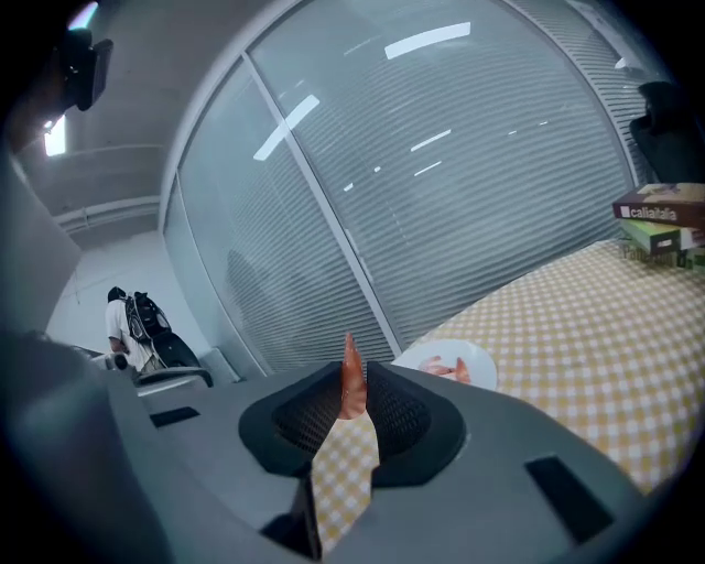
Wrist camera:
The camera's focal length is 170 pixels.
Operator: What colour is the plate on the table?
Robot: White
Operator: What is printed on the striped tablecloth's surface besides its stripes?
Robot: The tablecloth isn't striped; it has a checked pattern, with no other print visible on it.
Operator: Of the plate seen at (424, 358) and the surface at (290, 227), which lies nearer to the camera? Format: JSON
Robot: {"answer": "plate seen at (424, 358)"}
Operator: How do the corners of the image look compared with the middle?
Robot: The corners are dark, fading to black, while the middle is brighter.
